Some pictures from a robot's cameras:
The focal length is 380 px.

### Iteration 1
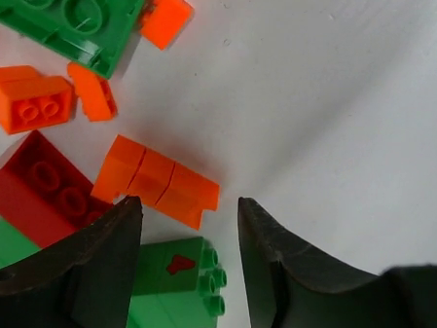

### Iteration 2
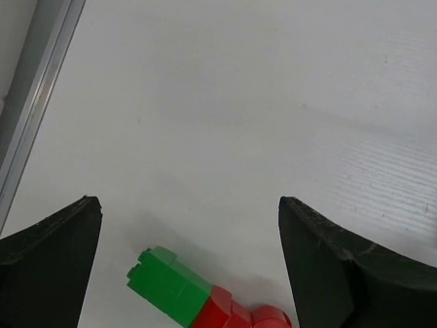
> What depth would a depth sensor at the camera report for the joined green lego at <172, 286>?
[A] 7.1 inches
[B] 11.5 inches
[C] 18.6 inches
[B]
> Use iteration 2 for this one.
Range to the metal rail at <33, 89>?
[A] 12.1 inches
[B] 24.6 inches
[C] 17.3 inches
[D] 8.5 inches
[C]
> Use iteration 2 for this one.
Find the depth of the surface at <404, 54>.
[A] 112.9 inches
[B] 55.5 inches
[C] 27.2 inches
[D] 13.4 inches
[D]

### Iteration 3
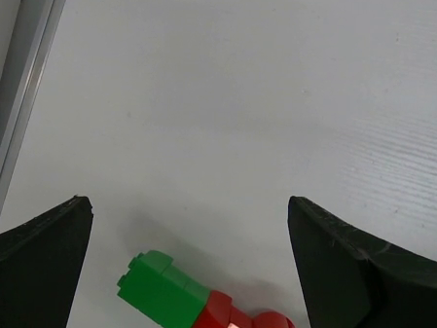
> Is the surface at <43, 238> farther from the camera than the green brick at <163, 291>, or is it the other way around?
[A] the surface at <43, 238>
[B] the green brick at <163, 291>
[B]
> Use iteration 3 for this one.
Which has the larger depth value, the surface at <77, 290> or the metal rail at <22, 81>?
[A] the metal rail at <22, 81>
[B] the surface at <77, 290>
[A]
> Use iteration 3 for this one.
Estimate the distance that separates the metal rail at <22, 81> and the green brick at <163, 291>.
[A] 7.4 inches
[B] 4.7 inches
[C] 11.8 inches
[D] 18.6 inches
[C]
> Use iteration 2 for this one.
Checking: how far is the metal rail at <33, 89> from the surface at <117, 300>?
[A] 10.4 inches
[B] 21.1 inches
[A]
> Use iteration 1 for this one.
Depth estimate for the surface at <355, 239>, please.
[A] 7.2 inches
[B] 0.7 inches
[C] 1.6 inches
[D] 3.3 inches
[A]
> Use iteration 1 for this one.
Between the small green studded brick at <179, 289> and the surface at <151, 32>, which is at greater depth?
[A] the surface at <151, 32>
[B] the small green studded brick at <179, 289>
[B]
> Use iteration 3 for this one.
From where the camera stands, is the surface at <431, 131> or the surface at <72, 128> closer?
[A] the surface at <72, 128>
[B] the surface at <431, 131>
[B]
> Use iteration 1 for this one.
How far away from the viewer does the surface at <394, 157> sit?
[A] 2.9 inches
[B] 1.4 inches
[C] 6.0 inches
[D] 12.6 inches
[C]
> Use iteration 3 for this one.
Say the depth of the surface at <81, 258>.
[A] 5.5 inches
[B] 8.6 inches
[A]
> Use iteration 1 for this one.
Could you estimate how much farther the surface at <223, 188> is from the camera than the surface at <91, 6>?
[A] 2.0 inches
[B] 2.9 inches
[A]
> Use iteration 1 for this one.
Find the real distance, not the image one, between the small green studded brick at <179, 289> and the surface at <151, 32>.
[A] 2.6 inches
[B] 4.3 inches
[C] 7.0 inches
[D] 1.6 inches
[B]
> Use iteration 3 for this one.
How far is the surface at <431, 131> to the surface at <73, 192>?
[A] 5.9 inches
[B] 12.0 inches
[B]
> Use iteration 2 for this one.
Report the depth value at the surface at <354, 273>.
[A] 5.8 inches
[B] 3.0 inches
[B]
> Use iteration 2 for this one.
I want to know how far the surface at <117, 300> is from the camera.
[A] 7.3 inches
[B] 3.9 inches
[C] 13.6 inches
[C]
